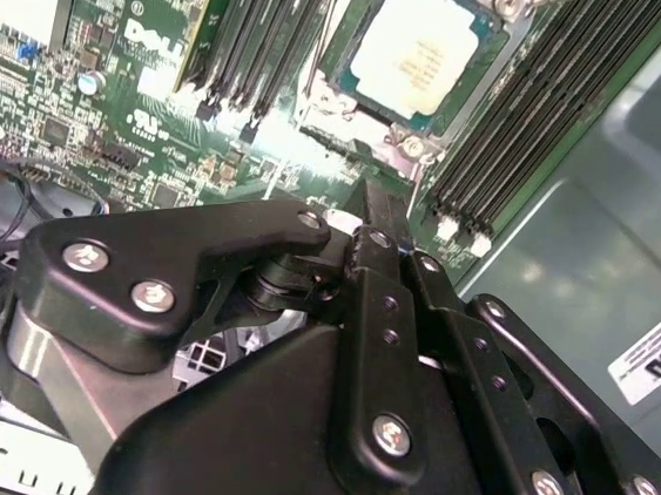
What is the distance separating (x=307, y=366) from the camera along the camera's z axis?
0.078 meters

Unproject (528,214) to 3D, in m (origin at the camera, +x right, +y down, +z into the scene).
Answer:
(0.101, -0.017, 0.232)

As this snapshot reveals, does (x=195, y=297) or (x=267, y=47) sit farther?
(x=267, y=47)

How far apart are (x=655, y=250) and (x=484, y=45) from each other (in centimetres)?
10.4

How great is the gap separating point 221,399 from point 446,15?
0.176 meters

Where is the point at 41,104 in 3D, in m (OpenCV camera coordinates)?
(-0.137, -0.068, 0.219)

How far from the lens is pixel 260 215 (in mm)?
108

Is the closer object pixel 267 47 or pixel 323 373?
pixel 323 373

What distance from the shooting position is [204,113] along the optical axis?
0.653ft

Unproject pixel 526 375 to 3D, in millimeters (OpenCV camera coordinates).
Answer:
(46, 30, 108)

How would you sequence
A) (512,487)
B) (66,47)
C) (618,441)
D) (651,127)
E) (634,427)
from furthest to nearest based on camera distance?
(66,47), (651,127), (634,427), (618,441), (512,487)

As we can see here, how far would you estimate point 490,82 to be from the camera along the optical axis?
203mm

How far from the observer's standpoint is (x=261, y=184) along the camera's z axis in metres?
0.237

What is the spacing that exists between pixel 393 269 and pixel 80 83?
172 mm

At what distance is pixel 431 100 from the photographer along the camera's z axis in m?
0.201

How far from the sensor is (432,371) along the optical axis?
9.3 cm

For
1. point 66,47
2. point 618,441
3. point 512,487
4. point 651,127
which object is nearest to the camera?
point 512,487

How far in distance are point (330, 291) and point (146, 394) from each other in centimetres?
5.7

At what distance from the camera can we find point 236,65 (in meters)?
0.202

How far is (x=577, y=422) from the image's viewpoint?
0.097 m

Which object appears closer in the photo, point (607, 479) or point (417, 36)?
point (607, 479)

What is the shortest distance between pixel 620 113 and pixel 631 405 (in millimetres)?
131
